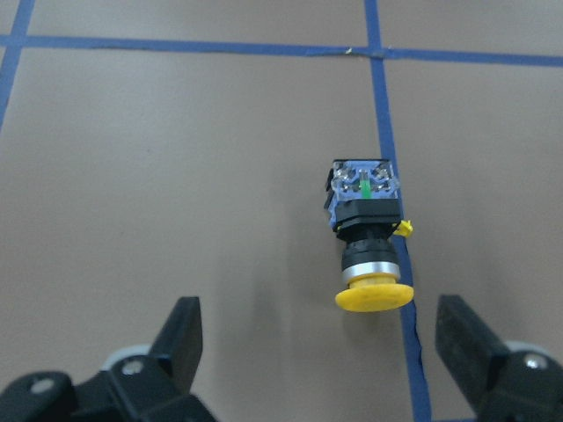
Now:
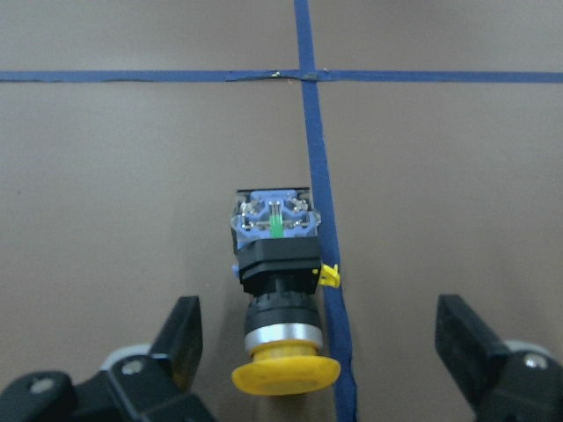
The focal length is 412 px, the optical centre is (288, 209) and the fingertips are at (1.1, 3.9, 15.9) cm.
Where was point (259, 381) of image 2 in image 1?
[356, 301]
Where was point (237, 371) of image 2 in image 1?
[339, 295]
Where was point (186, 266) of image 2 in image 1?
[287, 215]
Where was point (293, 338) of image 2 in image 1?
[380, 271]
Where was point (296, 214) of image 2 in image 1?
[380, 180]
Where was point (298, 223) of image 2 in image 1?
[381, 187]
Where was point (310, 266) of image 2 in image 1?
[393, 221]
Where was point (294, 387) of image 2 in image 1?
[378, 306]
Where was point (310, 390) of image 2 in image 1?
[392, 308]
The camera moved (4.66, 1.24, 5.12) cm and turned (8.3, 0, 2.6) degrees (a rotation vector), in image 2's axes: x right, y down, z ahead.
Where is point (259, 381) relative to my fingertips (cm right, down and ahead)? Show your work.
Same point in image 1: (356, 301)
Lens distortion: small
Without the rotation = (356, 301) rotated by (-8.3, 0, -2.6) degrees = (365, 363)
Parallax in x = 365 - 259 = 106 px
Pixels from centre = 365 - 288 = 77 px
Depth = (focal length * move right - pixels from centre * move ahead) / parallax = (412 * 4.66 - 77 * 5.12) / 106 = (1919.92 - 394.24) / 106 = 1525.68 / 106 = 14.4 cm
Right of the camera = (x - centre x) * depth / focal length = (259 - 288) * 14.4 / 412 = -1.0 cm
Down from the camera = (y - centre y) * depth / focal length = (381 - 209) * 14.4 / 412 = 6.0 cm
From the fingertips = (right, down, depth) - fingertips = (-1.0, 6.0, 14.4) - (1.1, 3.9, 15.9) = (-2.1, 2.1, -1.5) cm
If I closed now, would that point be between the fingertips? maybe
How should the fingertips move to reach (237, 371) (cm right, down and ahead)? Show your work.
Same point in image 1: (339, 295)
Lens distortion: small
Without the rotation = (339, 295) rotated by (-8.3, 0, -2.6) degrees = (347, 357)
Parallax in x = 347 - 237 = 110 px
Pixels from centre = 347 - 288 = 59 px
Depth = (focal length * move right - pixels from centre * move ahead) / parallax = (412 * 4.66 - 59 * 5.12) / 110 = (1919.92 - 302.08) / 110 = 1617.84 / 110 = 14.7 cm
Right of the camera = (x - centre x) * depth / focal length = (237 - 288) * 14.7 / 412 = -1.8 cm
Down from the camera = (y - centre y) * depth / focal length = (371 - 209) * 14.7 / 412 = 5.8 cm
From the fingertips = (right, down, depth) - fingertips = (-1.8, 5.8, 14.7) - (1.1, 3.9, 15.9) = (-2.9, 1.9, -1.2) cm
If I closed now, would that point be between the fingertips? maybe
